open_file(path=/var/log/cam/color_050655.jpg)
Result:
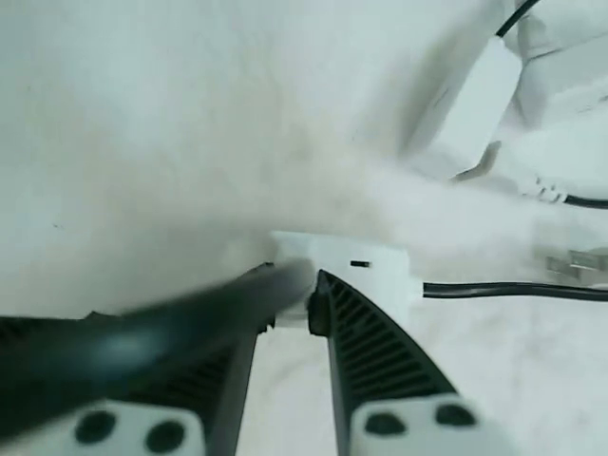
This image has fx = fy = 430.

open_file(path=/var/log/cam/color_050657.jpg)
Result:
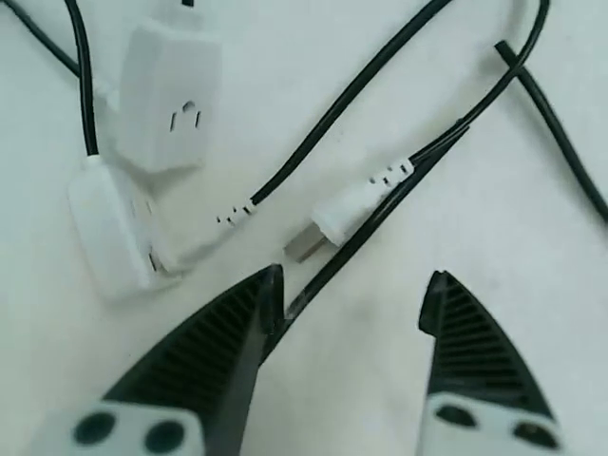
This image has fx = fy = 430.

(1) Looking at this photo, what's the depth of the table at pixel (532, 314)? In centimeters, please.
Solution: 14.7
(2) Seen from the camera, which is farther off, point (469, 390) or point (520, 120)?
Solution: point (520, 120)
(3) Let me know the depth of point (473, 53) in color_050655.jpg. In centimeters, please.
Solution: 16.1
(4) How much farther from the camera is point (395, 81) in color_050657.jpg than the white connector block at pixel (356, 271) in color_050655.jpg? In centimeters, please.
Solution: 2.1
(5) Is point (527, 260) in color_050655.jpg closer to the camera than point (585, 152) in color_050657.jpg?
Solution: no
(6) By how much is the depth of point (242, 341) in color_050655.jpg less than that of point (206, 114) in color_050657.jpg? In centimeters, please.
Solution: 6.1
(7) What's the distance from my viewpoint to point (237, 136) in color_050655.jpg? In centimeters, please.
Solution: 16.9
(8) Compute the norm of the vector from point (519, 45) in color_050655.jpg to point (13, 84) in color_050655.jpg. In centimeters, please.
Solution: 20.1
